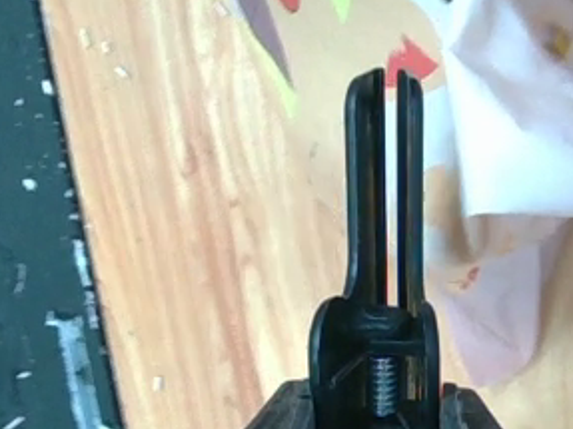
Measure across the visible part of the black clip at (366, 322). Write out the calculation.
True size ≈ 2.0 cm
Opposite edges: (314, 322), (434, 322)
Apparent size = 434 − 314 = 120 px
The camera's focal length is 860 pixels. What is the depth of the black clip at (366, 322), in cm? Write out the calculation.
Distance from the camera = focal length × true size ÷ apparent size = 860 × 2.0 ÷ 120 = 14.3 cm
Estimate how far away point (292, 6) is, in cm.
23.9
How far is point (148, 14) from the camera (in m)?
0.368
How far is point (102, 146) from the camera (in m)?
0.379
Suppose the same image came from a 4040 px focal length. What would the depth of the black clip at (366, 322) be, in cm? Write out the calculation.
Distance from the camera = focal length × true size ÷ apparent size = 4040 × 2.0 ÷ 120 = 67.3 cm
